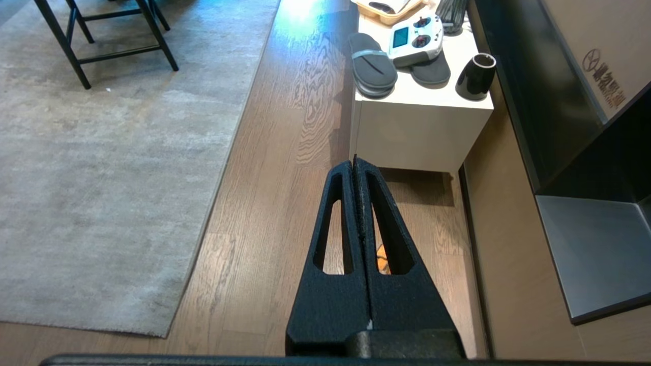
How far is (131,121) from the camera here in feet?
4.501

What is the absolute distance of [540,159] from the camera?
75.7cm

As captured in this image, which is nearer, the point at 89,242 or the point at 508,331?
the point at 508,331

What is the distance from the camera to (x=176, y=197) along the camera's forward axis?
3.831 feet

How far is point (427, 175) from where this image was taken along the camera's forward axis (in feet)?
4.086

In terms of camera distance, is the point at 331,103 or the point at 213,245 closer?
the point at 213,245

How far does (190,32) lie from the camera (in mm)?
1750

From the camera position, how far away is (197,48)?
1663 mm

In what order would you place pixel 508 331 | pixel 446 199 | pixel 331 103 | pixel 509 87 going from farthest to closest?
1. pixel 331 103
2. pixel 446 199
3. pixel 509 87
4. pixel 508 331

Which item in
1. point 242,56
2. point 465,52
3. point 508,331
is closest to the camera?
point 508,331

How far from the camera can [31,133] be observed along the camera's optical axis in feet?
4.360

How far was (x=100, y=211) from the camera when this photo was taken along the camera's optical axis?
1.135 meters

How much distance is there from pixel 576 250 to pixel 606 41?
430 mm

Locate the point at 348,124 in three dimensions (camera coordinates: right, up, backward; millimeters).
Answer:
(109, 251, -1391)

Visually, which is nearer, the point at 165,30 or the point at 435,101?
the point at 435,101

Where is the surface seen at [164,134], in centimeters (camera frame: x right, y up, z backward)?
(-65.7, 20.1, -133.5)

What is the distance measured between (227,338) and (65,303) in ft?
1.666

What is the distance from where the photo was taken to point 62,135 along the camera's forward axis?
1.328m

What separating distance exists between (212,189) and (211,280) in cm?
33.8

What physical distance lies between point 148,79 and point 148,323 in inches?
44.47

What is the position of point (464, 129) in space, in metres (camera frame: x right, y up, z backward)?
(0.420, 0.158, -0.955)

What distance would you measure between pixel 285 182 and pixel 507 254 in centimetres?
75.5

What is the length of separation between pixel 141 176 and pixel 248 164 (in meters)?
0.404
